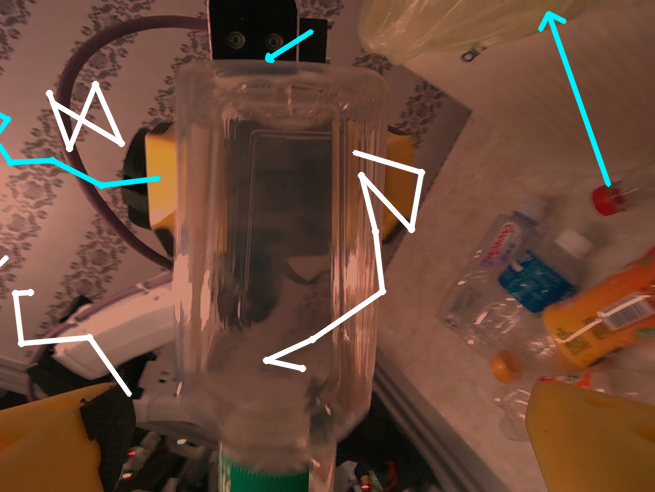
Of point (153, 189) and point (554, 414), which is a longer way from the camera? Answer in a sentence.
In terms of distance to the camera, between point (153, 189) and point (554, 414) the larger belongs to point (153, 189).
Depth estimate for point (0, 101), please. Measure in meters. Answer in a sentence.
Point (0, 101) lies at roughly 0.622 m from the camera.
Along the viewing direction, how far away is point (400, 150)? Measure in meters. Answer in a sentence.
Along the camera's viewing axis, point (400, 150) is 0.150 m out.
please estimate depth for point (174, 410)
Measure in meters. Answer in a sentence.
Relative to the camera, point (174, 410) sits at a depth of 0.437 m.
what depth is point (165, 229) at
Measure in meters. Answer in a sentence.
The depth of point (165, 229) is 0.152 m.
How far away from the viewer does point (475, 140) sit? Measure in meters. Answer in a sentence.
The z-distance from the camera to point (475, 140) is 0.716 m.
